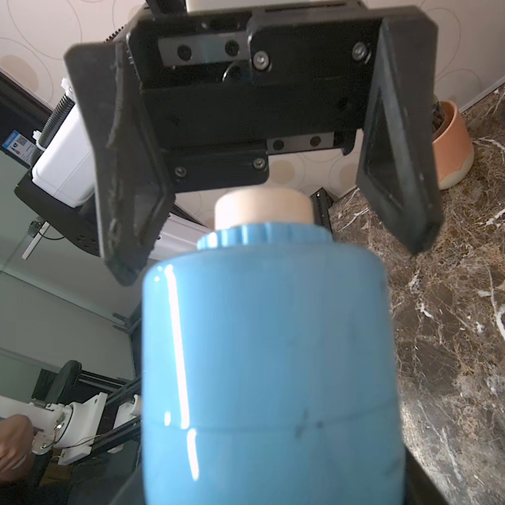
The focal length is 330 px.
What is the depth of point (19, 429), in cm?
79.6
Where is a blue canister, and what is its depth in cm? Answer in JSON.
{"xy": [274, 450], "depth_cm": 5.7}
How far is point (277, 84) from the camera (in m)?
0.142
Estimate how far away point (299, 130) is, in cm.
16.0
